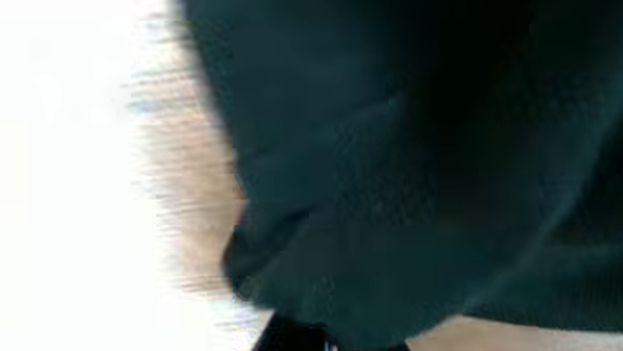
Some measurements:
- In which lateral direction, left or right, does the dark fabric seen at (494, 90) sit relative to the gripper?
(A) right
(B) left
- A
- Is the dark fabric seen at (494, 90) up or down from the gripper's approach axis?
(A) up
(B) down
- A
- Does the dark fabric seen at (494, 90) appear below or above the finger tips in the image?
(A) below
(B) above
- B
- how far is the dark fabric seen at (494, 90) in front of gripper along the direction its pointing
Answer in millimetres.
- 7 millimetres
